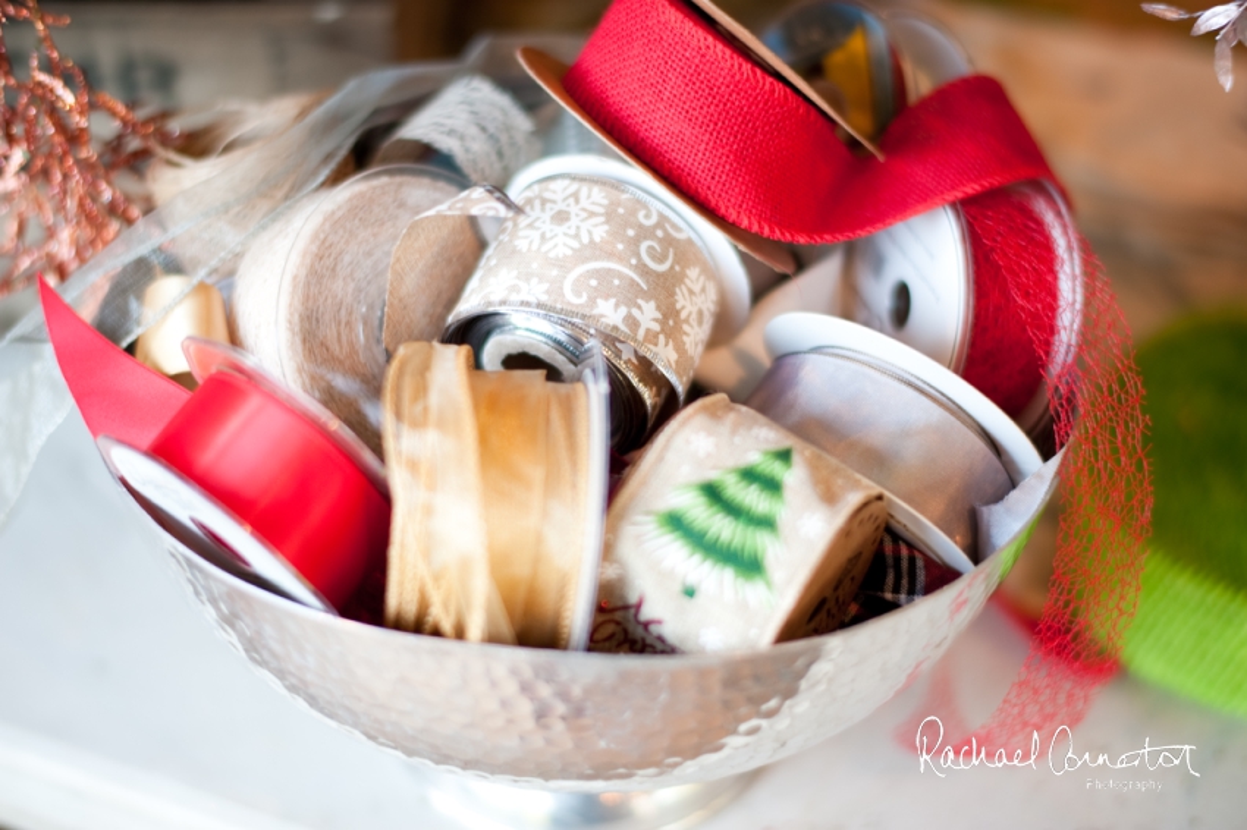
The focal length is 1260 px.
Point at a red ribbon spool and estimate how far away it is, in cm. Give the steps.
Position in the image: (236, 450)
Edge pixels: (40, 292), (383, 550)
Size in pixels = sqrt((383 - 40)**2 + (550 - 292)**2) = 429 px
Real size ~ 10.0 cm
Distance from the camera = focal length * real size / size in pixels = 1260 * 10.0 / 429 = 29.4 cm
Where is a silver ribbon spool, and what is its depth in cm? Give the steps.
Position in the image: (603, 288)
Edge pixels: (492, 247), (729, 335)
Size in pixels = sqrt((729 - 492)**2 + (335 - 247)**2) = 253 px
Real size ~ 7.0 cm
Distance from the camera = focal length * real size / size in pixels = 1260 * 7.0 / 253 = 34.9 cm
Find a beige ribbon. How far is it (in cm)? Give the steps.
Position in the image: (486, 499)
Edge pixels: (462, 346), (506, 643)
Size in pixels = sqrt((506 - 462)**2 + (643 - 346)**2) = 300 px
Real size ~ 6.6 cm
Distance from the camera = focal length * real size / size in pixels = 1260 * 6.6 / 300 = 27.7 cm
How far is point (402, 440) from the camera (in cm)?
27.7
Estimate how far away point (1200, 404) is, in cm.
44.4
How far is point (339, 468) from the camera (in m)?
0.295
